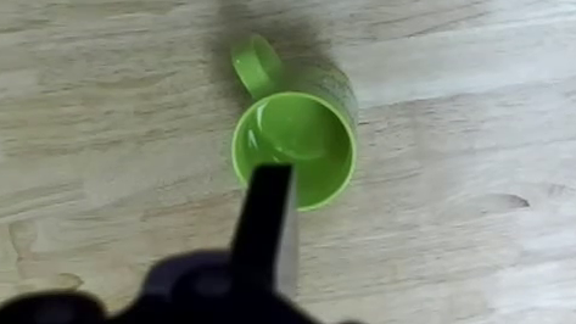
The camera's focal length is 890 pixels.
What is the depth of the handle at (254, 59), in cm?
60.3
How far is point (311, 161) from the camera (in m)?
0.683
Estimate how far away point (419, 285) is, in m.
0.739
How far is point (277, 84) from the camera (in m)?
0.615
